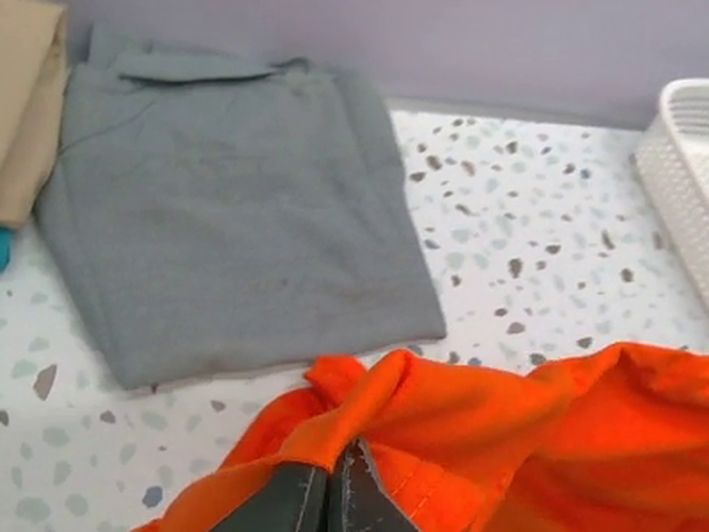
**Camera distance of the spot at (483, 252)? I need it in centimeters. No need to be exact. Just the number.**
69

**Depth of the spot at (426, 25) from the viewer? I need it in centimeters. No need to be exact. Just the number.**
71

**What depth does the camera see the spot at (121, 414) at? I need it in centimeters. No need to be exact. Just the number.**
49

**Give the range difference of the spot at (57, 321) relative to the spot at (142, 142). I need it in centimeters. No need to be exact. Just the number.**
-8

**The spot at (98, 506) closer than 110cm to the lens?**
yep

